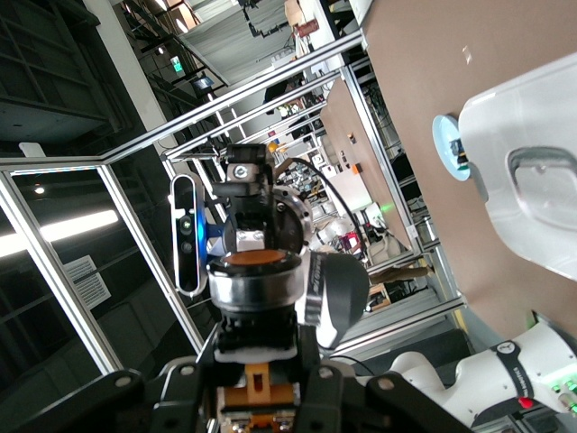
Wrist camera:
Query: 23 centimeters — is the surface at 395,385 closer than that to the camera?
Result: yes
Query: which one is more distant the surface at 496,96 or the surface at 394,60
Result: The more distant is the surface at 394,60.
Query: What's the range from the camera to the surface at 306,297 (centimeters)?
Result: Its depth is about 34.5 centimeters.
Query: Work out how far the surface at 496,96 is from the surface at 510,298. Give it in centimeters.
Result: Approximately 80.9 centimeters.
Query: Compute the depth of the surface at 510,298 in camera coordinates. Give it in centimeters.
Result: Roughly 99.4 centimeters.
